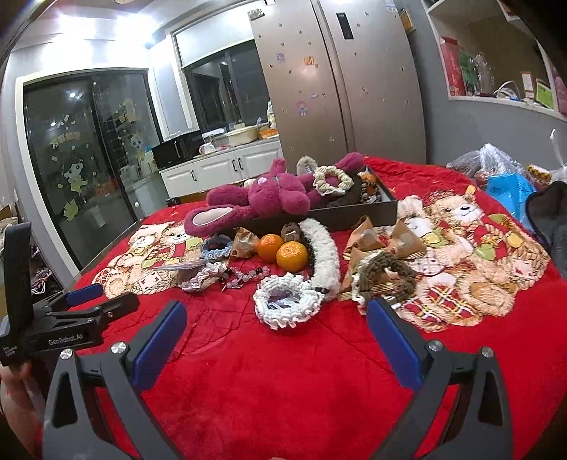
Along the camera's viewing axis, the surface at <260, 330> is 0.205 m out.
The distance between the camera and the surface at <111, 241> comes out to 1.516 m.
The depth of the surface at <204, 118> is 2.075 m.
